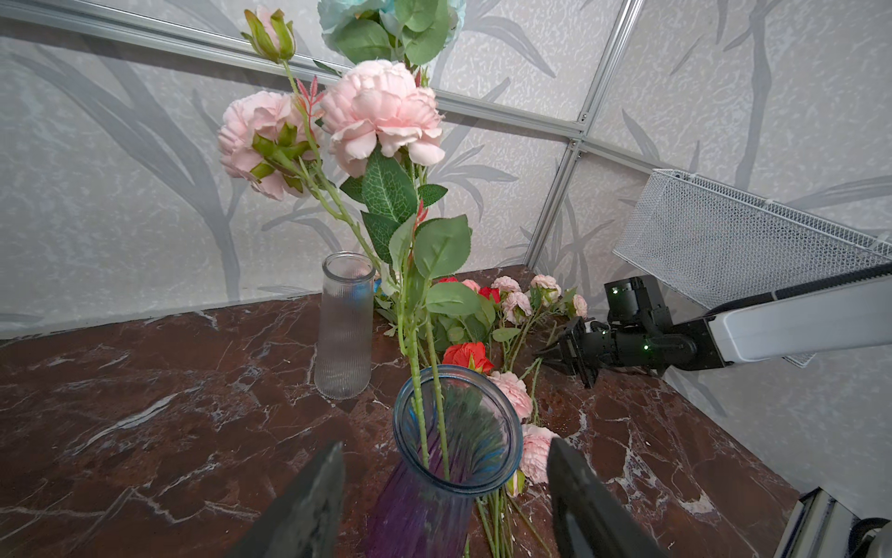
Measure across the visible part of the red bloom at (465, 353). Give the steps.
True size: about 7.0 cm
Edge pixels: (447, 349), (487, 359)
Size in pixels = sqrt((487 - 447)^2 + (359 - 349)^2) = 41 px
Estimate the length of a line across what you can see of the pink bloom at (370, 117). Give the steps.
True size: about 6.8 cm
Edge pixels: (324, 125), (436, 107)
Size in pixels = sqrt((436 - 324)^2 + (125 - 107)^2) = 113 px
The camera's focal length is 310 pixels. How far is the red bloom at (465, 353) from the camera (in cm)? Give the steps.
Distance from the camera = focal length * true size / size in pixels = 310 * 7.0 / 41 = 52.9 cm
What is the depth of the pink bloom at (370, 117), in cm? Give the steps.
Distance from the camera = focal length * true size / size in pixels = 310 * 6.8 / 113 = 18.7 cm
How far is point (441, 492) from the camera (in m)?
0.201
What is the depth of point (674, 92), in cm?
67.4
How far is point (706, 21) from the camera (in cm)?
61.9
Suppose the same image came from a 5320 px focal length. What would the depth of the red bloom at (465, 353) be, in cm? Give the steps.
Distance from the camera = focal length * true size / size in pixels = 5320 * 7.0 / 41 = 908.3 cm
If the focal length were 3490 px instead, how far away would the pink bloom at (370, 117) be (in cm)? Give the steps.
Distance from the camera = focal length * true size / size in pixels = 3490 * 6.8 / 113 = 210.0 cm
